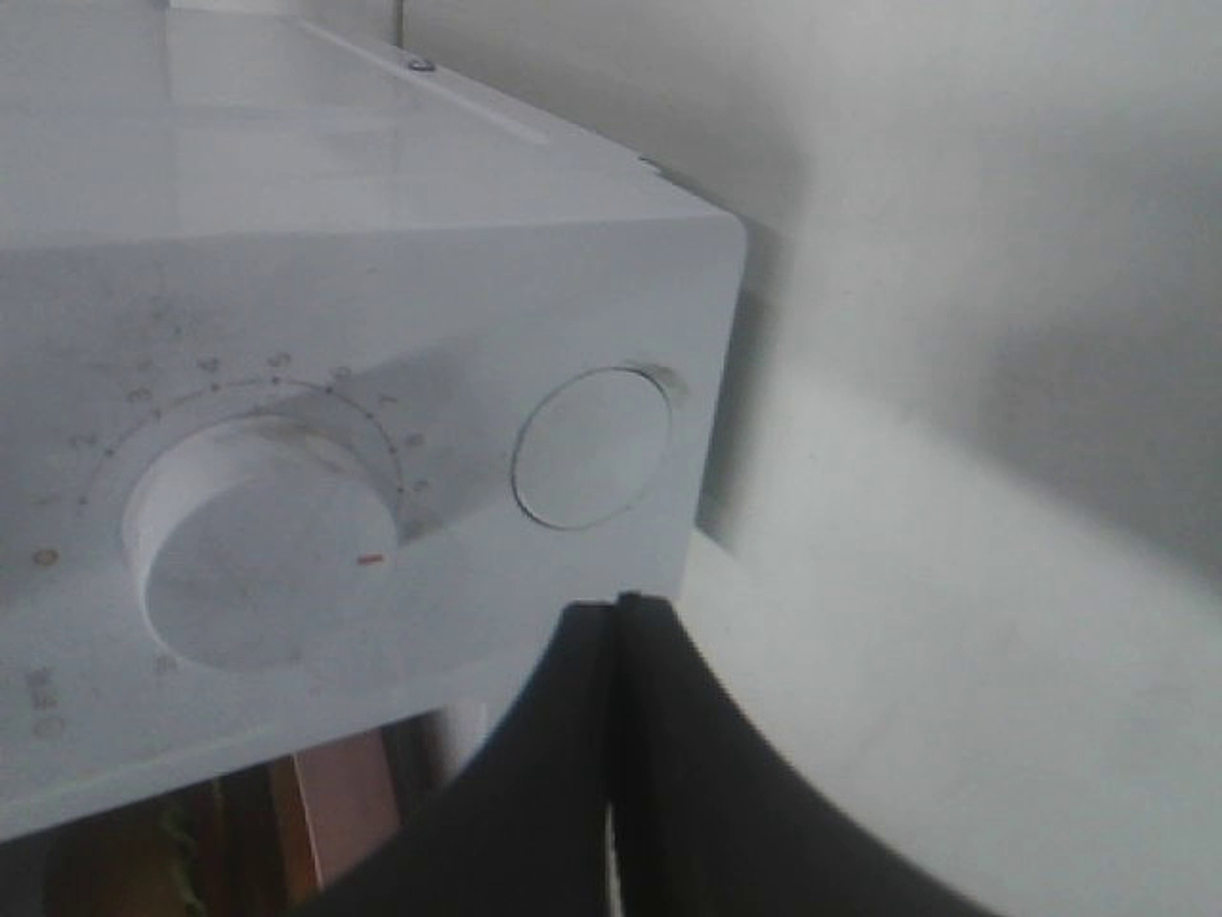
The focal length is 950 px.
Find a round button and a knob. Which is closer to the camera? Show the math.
Round button: pixel (592, 444), depth ≈ 17.9 cm
Knob: pixel (260, 547), depth ≈ 13.6 cm
Comparison: 13.6 < 17.9
Closer to the camera: knob
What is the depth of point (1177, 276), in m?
0.130
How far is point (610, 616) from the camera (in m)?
0.110
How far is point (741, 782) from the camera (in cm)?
7.7
